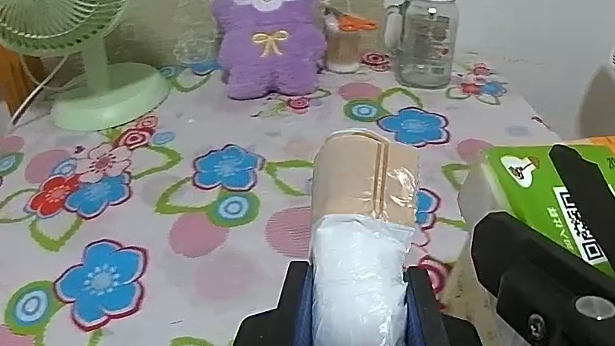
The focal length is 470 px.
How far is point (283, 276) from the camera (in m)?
0.353
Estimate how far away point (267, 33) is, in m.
0.570
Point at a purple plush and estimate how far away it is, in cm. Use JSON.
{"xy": [274, 44], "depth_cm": 57.2}
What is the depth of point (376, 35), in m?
0.727
